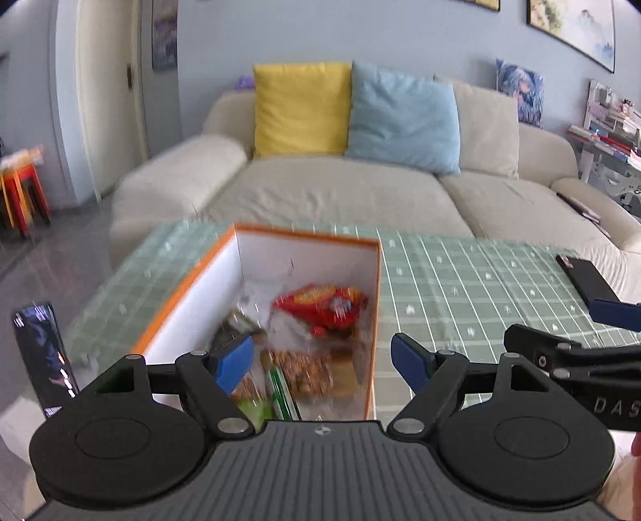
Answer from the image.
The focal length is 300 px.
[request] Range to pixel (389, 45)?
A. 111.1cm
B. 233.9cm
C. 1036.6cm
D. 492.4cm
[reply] A
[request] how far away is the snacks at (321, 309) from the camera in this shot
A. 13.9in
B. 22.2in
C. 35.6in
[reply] A
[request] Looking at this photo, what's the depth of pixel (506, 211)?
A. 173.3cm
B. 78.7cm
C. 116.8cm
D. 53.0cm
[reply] B
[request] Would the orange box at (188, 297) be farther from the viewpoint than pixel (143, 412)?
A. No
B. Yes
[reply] B
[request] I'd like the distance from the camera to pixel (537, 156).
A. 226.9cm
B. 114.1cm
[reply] B
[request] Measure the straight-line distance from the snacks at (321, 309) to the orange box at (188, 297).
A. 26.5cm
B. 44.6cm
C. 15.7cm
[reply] C
